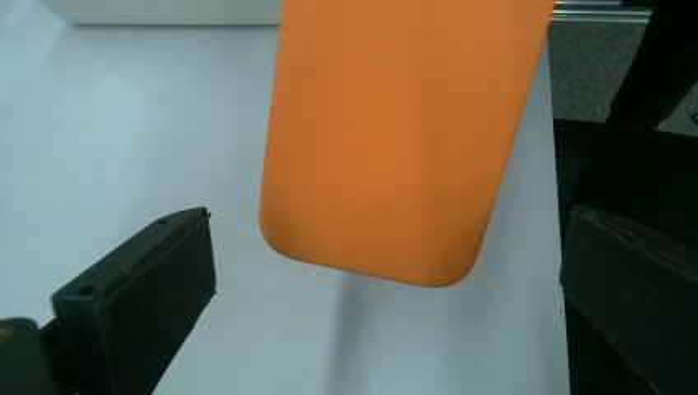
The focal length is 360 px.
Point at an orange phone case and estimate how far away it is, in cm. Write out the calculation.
Pixel: (404, 78)
Opposite edges: (271, 117), (510, 145)
Span in pixels = sqrt((510 - 271)^2 + (145 - 117)^2) = 241 px
True span ≈ 7.3 cm
Depth = focal length * true span / span in pixels = 360 * 7.3 / 241 = 10.9 cm
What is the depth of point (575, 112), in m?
0.92
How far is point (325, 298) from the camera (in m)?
0.19
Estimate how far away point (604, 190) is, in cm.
28.5
